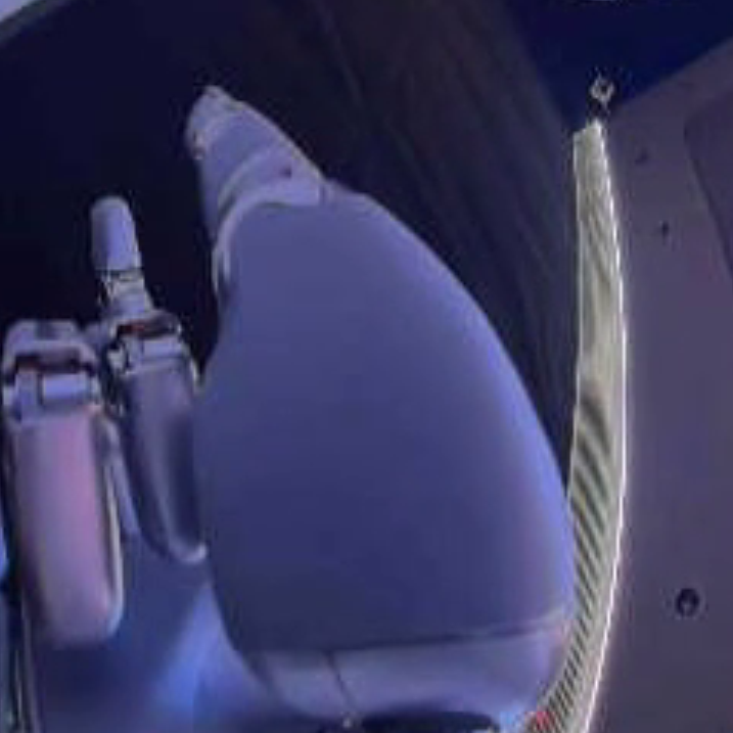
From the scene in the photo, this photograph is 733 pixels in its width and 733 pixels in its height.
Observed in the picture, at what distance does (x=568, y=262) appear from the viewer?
1616 millimetres

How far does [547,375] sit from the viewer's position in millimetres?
1275

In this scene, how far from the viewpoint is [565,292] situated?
151.9cm

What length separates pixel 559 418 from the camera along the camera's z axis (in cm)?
131.3

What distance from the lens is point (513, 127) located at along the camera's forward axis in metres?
1.47

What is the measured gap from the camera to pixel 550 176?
1.67 metres

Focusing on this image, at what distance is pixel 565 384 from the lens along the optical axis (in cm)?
139.1
